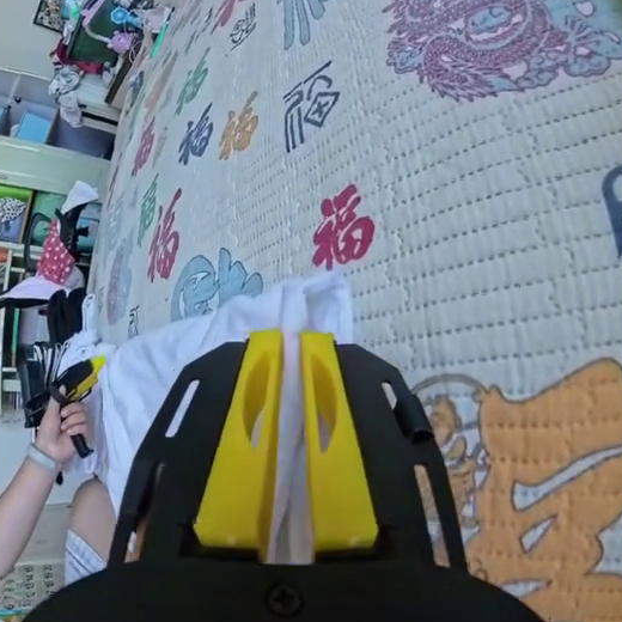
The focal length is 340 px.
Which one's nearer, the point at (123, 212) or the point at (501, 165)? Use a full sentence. Weighing the point at (123, 212) against the point at (501, 165) for camera distance, the nearer is the point at (501, 165).
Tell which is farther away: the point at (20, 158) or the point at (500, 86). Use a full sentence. Of the point at (20, 158) and the point at (500, 86), the one farther from the camera is the point at (20, 158).
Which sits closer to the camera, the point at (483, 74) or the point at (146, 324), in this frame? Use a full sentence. Measured from the camera, the closer of the point at (483, 74) and the point at (146, 324) is the point at (483, 74).
